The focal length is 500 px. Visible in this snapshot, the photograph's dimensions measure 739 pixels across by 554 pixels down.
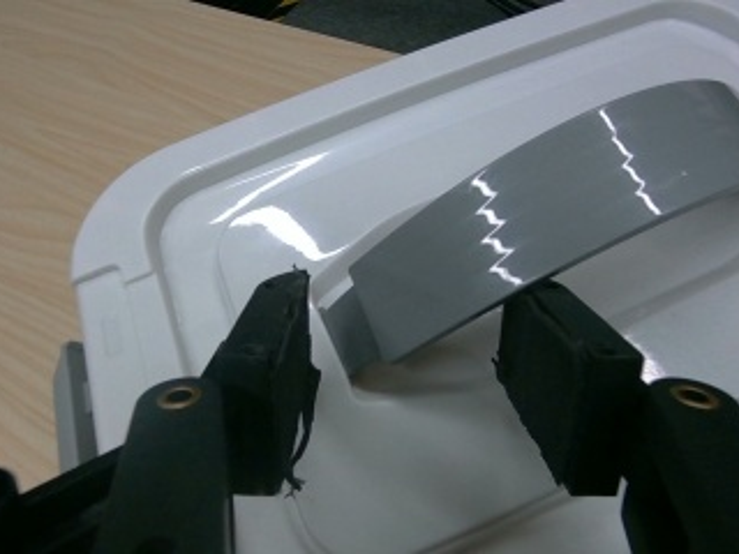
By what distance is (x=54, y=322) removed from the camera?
284mm

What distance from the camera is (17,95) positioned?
1.294 feet

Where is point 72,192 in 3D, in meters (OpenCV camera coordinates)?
(-0.201, -0.057, 0.335)

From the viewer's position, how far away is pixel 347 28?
4.671 ft

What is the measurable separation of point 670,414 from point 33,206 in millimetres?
382

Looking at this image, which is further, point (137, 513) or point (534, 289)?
point (534, 289)

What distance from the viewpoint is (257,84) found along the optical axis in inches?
14.77

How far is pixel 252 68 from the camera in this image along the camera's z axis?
38.7 centimetres

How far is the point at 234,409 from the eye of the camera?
71 mm

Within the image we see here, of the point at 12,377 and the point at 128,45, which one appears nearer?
the point at 12,377

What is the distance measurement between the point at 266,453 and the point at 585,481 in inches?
1.86

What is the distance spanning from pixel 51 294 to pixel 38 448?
92 mm

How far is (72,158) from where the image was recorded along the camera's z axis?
35.3 cm

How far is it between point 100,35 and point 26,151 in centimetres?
13.6

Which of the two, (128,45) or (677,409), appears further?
(128,45)

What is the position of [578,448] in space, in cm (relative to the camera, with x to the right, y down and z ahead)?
(3.0, 2.5, 7.2)

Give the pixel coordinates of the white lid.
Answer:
[222, 218]

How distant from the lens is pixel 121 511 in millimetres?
46
